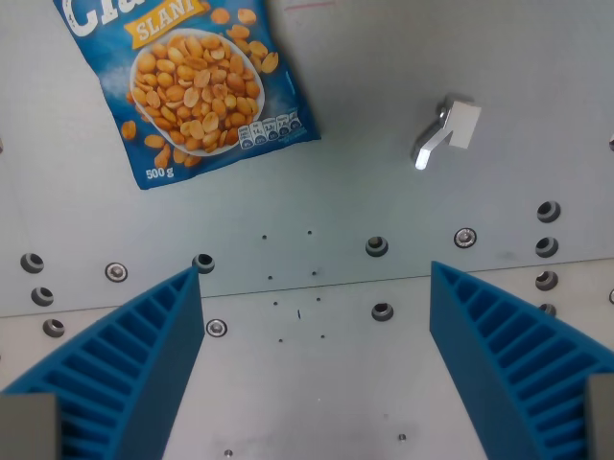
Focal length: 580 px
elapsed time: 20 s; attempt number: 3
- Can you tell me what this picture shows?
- A gripper with two ribbed fingers is held over a greyish surface dotted with holes and screws, with a bag of peanuts and a small metal and white piece lying on it.
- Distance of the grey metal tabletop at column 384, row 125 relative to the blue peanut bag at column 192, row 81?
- Just about 11.0 cm.
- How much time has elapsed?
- 20 seconds
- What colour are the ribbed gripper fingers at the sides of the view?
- The ribbed gripper fingers are blue.
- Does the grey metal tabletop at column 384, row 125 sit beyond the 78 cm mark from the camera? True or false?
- false
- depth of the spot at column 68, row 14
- 30.4 cm.
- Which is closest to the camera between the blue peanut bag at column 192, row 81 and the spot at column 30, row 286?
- Pretty sure it's the blue peanut bag at column 192, row 81.
